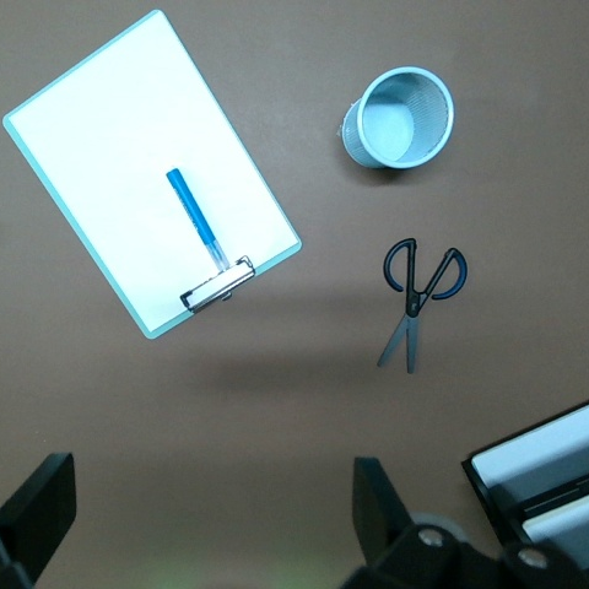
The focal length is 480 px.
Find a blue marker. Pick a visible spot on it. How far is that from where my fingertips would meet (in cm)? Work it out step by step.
Where the fingertips would meet: at (218, 469), depth ≈ 16.4 cm
Blue marker: at (177, 180), depth ≈ 53.5 cm
Ahead = object depth − fingertip depth = 53.5 − 16.4 = 37.1 cm
Right of the fingertips ≈ -7.1 cm
Down from the fingertips ≈ -19.0 cm
Distance = √(ahead² + right² + down²) = √(37.1² + (-7.1)² + (-19.0)²) = 42.3 cm
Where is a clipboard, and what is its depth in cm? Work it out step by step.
Location: (133, 115)
Edge pixels: (80, 64), (217, 270)
Apparent size = √((217 − 80)² + (270 − 64)²) = 247 px
Physical size ≈ 27.9 cm
Depth = focal length × physical size ÷ apparent size = 480 × 27.9 ÷ 247 = 54.2 cm
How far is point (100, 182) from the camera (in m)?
0.553
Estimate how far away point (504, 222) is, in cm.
54.8
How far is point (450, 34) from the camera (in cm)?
51.3
